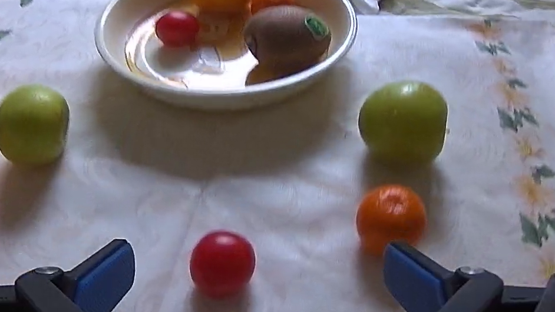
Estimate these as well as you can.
**Which direction, left or right, is a sideways-moving arm going if it passes over the red tomato seen at (221,256) before the green apple seen at (402,121)?**
right

**If the green apple seen at (402,121) and the red tomato seen at (221,256) got mixed up and traded places, where would the red tomato seen at (221,256) sit relative to the green apple seen at (402,121) afterward, left or right?**
right

